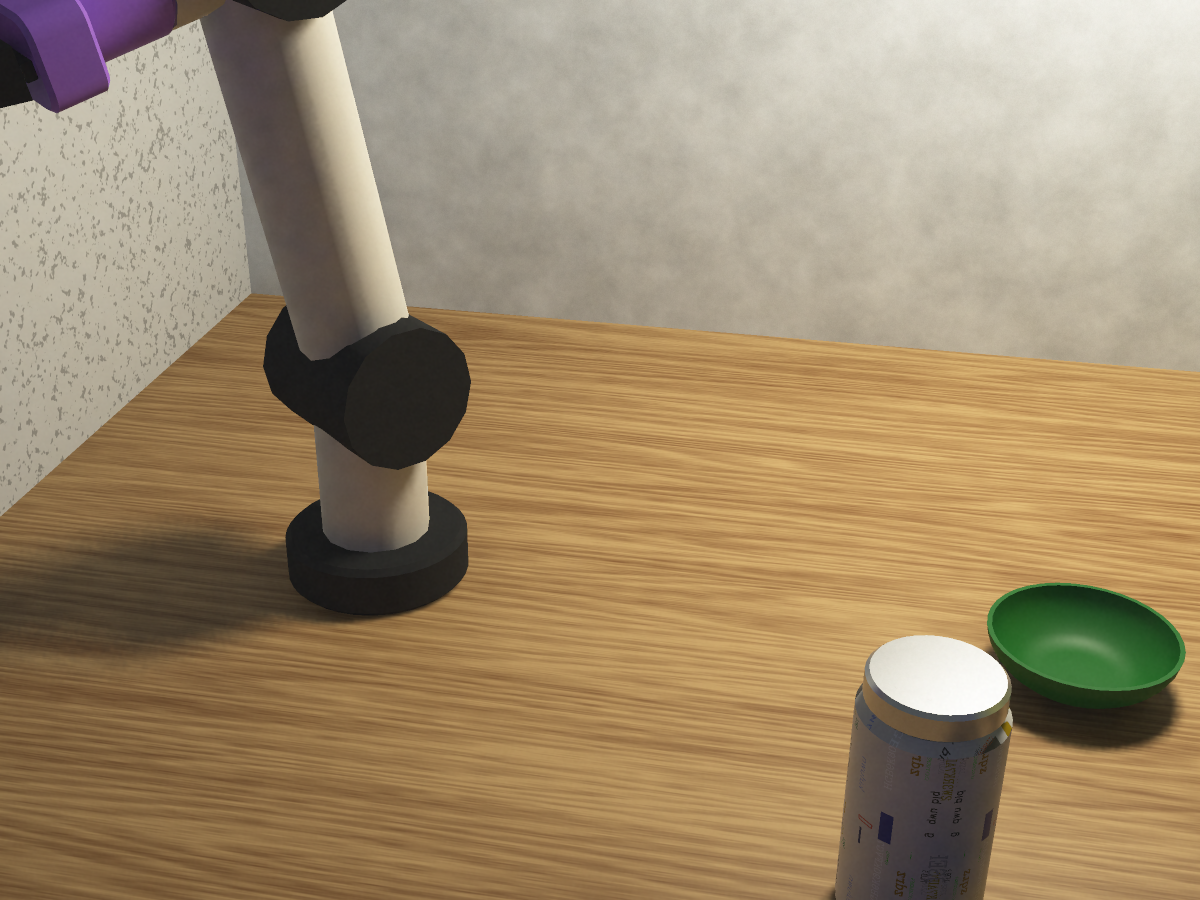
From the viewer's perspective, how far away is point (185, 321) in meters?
1.338

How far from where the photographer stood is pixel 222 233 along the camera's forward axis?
139.6 centimetres

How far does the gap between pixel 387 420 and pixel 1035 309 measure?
0.674 metres

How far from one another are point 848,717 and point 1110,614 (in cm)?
19.4

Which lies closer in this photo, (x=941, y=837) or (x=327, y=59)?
(x=941, y=837)

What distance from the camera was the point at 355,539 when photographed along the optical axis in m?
0.966

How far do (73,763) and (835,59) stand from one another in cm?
82.9

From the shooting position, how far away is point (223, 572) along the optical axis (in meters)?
1.011

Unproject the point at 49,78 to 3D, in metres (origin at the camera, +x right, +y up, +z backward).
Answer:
(-0.254, 0.172, -0.688)

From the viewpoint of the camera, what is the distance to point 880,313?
135.7 centimetres

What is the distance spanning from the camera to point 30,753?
33.01 inches

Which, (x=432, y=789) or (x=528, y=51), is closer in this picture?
(x=432, y=789)

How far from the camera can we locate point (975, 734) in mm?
652

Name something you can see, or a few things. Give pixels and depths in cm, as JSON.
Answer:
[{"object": "jar", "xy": [924, 772], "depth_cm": 65.7}]

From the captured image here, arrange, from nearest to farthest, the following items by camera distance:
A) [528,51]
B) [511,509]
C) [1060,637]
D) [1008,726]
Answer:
[1008,726] → [1060,637] → [511,509] → [528,51]

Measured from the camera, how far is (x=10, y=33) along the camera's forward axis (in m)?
0.688

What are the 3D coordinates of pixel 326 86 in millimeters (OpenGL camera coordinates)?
(-150, 200, -819)

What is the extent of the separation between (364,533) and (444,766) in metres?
0.191
